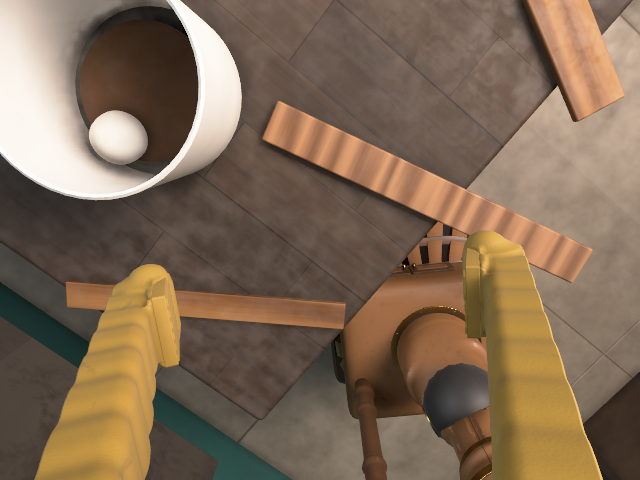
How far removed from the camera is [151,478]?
0.92 m

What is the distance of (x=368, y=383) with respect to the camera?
1.09 metres

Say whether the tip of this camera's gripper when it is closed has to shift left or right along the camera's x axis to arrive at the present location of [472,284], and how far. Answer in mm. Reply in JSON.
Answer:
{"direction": "right", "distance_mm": 63}

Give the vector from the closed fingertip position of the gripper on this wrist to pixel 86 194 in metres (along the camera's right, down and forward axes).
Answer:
(-0.306, -0.083, 0.374)

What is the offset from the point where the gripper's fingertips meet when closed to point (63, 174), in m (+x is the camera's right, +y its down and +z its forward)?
(-0.364, -0.116, 0.423)

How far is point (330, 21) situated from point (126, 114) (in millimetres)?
380

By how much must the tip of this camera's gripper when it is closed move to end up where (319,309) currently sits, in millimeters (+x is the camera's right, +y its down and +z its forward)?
(0, 114, 676)

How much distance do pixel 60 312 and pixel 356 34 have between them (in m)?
1.64

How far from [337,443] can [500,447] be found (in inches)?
80.64

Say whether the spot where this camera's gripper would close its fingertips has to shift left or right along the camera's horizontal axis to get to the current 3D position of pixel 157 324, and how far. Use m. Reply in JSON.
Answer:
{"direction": "left", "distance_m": 0.067}

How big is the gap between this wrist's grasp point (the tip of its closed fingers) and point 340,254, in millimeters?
662

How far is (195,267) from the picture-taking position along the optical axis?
2.961ft

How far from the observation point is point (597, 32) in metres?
0.78

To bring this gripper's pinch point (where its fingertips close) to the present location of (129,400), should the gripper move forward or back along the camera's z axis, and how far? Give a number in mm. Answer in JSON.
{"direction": "back", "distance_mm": 108}

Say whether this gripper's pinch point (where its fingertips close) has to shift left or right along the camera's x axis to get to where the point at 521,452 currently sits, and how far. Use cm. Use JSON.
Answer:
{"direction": "right", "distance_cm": 3.9}

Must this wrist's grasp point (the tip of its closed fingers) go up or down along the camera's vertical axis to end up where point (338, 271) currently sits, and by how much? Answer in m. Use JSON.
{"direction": "down", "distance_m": 0.039}

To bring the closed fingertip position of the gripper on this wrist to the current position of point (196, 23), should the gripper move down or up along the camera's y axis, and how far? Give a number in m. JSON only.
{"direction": "up", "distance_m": 0.309}

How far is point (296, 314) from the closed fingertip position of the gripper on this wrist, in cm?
69.1

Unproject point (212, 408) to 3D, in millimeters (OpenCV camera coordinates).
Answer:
(-450, 705, 1931)

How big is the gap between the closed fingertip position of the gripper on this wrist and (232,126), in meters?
0.62
